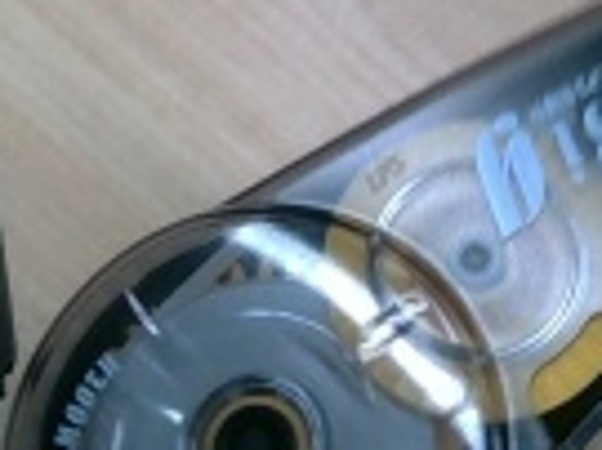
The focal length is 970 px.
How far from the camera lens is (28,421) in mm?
95

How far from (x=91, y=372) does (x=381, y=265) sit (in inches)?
1.15

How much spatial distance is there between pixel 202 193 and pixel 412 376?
0.04 m

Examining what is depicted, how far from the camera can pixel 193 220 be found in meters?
0.10

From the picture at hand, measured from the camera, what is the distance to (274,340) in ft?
0.31

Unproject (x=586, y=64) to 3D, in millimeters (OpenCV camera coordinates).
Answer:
(30, -17, 99)

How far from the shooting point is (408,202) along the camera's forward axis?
97 mm

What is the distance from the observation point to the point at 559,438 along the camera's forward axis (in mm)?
91

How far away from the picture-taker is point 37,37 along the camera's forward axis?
13.0 centimetres

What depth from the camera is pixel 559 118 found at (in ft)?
0.32

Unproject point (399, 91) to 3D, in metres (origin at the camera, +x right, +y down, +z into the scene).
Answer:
(0.012, -0.016, 0.117)

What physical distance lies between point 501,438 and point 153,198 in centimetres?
5.1

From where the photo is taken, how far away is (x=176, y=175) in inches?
4.71

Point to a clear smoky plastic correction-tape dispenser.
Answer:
(408, 345)

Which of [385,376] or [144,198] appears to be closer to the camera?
[385,376]

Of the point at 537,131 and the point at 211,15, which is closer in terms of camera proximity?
the point at 537,131

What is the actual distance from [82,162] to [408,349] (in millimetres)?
52
